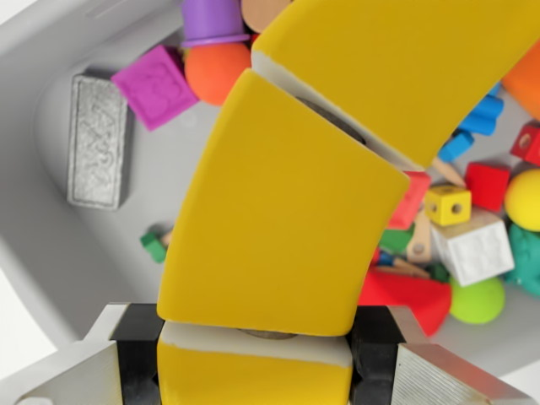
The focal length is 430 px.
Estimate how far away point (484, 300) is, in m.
0.443
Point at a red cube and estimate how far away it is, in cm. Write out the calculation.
Position in the image: (486, 180)
Edges: (465, 179), (505, 190)
Apparent size = √((505 - 465)² + (190 - 179)²) = 41 px
Real size ≈ 4.2 cm
Distance = focal length × real size / apparent size = 430 × 4.2 / 41 = 44.0 cm
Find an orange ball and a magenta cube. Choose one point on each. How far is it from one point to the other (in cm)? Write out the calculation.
Orange ball: pixel (214, 67), depth ≈ 35.1 cm
Magenta cube: pixel (153, 83), depth ≈ 37.6 cm
Gap in the image plane ≈ 5.8 cm
Depth gap = 37.6 - 35.1 = 2.5 cm
Straight-line distance = √(gap in the image plane² + depth gap²) = √(5.8² + 2.5²) = 6.3 cm
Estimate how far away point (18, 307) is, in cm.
49.0
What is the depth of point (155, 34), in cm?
41.1
